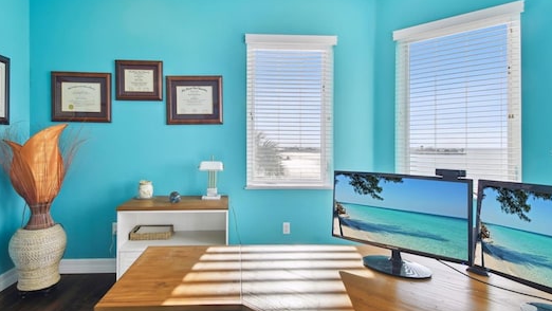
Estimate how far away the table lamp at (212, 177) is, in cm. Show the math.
Opposite edges: (211, 160), (210, 199)
Real span ≈ 37.2 cm
Span in the image = sqrt((211 - 210)^2 + (199 - 160)^2) = 39 px
Focal length ≈ 270 px
Distance from the camera = focal length * real span / span in the image = 270 * 37.2 / 39 = 257.5 cm
